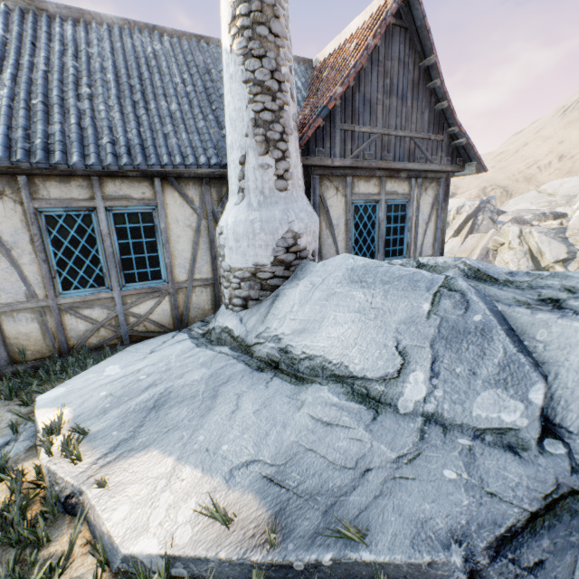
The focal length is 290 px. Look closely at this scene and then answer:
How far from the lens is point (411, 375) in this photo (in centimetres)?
266

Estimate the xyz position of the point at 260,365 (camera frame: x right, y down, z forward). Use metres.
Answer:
(-0.36, 0.94, 3.57)

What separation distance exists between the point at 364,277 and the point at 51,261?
181 inches

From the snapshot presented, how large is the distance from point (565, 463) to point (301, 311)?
2650 mm

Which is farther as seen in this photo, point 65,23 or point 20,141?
point 65,23

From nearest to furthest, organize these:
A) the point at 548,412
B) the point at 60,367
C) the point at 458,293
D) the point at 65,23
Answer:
the point at 548,412
the point at 458,293
the point at 60,367
the point at 65,23

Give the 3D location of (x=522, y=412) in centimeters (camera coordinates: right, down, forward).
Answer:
(174, 92, 216)

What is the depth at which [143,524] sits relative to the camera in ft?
6.46

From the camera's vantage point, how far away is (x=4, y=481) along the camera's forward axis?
2.61m

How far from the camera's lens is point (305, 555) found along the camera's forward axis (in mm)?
1678

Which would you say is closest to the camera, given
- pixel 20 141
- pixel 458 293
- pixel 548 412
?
pixel 548 412

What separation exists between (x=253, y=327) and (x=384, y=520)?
110 inches

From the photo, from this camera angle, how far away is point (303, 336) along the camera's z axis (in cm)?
350

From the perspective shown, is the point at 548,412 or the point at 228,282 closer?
the point at 548,412

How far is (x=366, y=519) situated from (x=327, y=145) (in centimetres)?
518

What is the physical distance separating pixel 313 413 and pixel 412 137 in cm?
578

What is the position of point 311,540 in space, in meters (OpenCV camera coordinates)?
(0.13, 1.51, 1.74)

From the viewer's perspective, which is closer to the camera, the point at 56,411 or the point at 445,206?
the point at 56,411

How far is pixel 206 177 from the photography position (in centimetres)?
505

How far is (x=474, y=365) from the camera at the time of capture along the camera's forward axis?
249 centimetres

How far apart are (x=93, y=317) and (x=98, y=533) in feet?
12.0

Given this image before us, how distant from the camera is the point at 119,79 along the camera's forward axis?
16.5ft

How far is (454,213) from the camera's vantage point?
104ft
